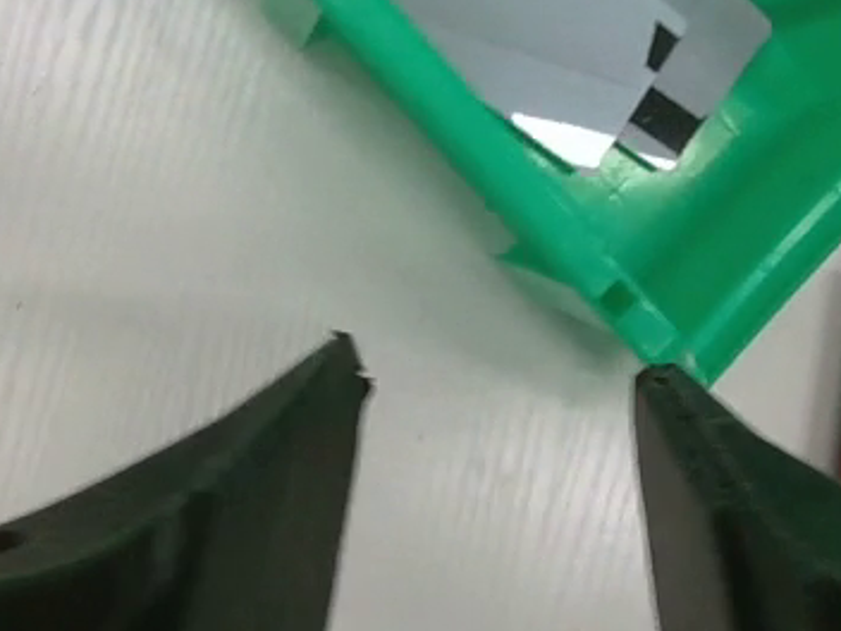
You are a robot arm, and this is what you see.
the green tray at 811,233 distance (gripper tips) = 5.1 in
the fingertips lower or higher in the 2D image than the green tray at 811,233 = lower
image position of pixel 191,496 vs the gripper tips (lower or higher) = lower
